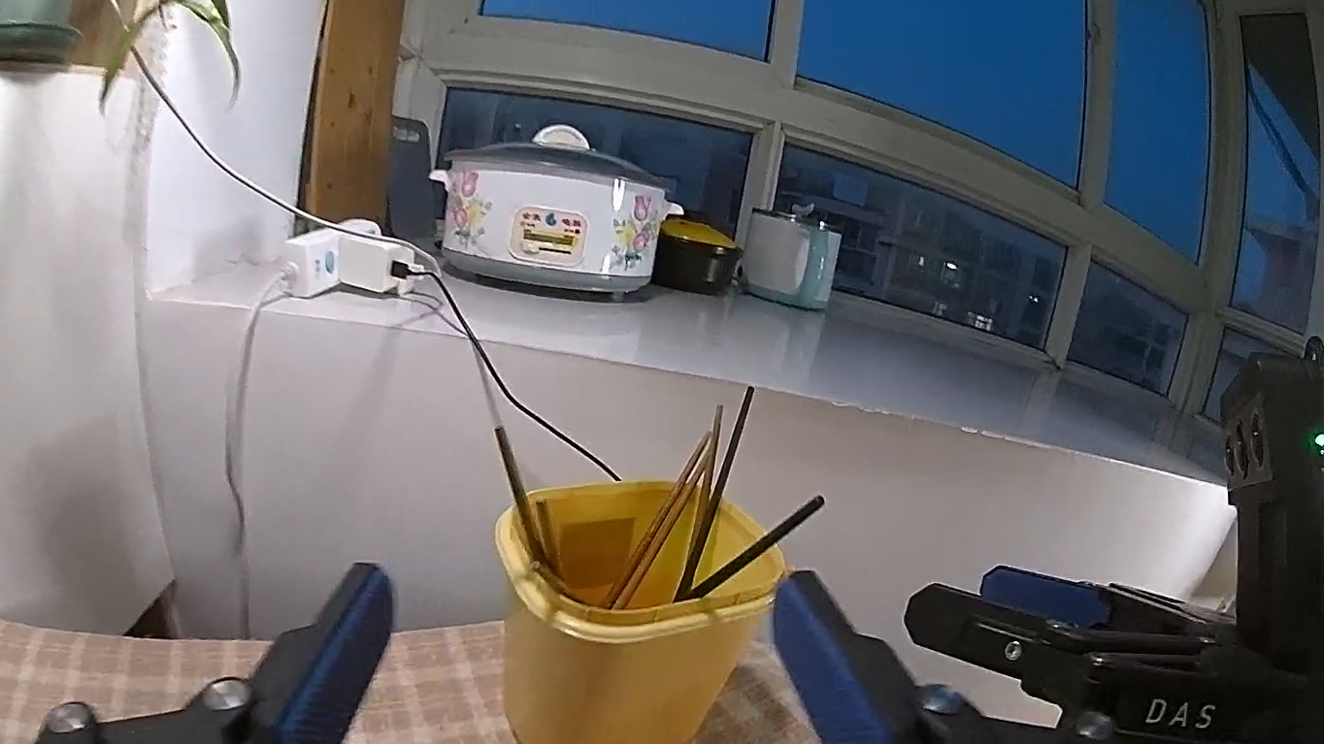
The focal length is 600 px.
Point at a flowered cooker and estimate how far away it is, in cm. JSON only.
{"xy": [549, 210], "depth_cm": 59.9}
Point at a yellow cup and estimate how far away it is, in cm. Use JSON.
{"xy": [603, 688], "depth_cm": 26.7}
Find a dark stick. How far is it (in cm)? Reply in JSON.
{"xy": [786, 526], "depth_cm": 22.0}
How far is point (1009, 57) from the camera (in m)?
0.946
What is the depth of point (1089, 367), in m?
1.202
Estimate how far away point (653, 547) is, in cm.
35.3
